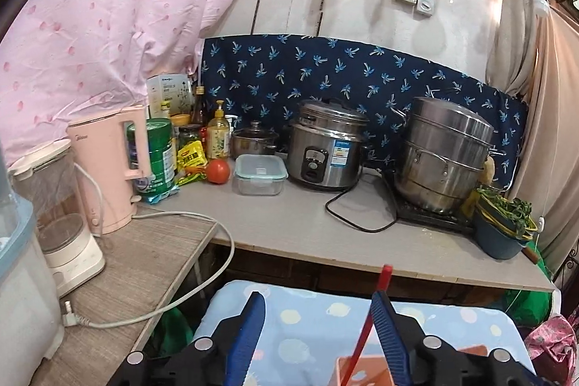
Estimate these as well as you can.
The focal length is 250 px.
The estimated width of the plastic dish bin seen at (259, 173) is 146 mm.
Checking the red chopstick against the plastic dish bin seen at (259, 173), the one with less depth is the red chopstick.
